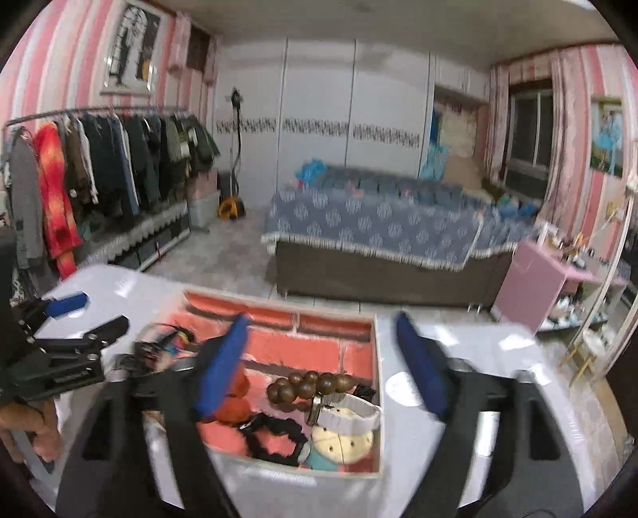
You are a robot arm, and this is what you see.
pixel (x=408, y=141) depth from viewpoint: 2.88 m
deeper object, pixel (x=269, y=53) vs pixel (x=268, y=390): Pixel (x=269, y=53)
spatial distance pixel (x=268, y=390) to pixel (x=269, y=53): 3.68 m
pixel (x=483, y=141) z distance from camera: 2.62 m
